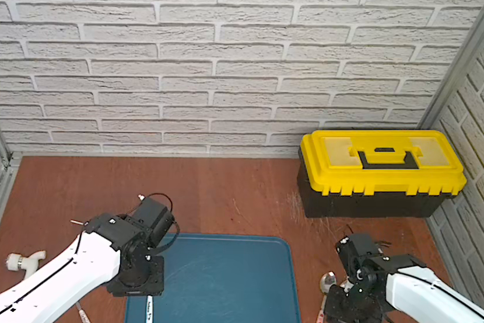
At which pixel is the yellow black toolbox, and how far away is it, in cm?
(344, 173), 97.2 cm
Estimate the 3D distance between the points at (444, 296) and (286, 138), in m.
0.74
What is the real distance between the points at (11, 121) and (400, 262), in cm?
101.5
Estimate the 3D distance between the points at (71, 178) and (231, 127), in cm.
47.1
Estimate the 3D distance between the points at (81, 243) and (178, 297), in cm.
42.8
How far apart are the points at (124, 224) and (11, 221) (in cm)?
59.4
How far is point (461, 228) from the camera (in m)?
1.03
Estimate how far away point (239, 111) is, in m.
1.15
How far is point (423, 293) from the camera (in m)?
0.57
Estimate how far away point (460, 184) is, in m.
0.97
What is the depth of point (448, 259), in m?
1.08
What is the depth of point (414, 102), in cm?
112.1
